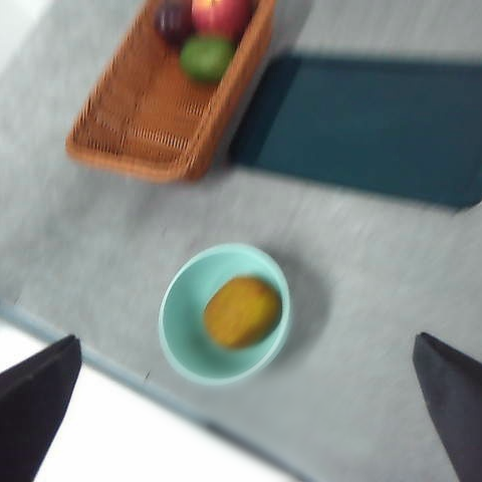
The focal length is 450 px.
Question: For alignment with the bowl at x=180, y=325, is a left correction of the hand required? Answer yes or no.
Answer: yes

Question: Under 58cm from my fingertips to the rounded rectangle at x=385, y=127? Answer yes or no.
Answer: yes

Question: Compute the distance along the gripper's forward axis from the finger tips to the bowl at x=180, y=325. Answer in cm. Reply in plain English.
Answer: Moving straight along its axis, the tool tip reaches the level of the bowl at x=180, y=325 after 25.3cm.

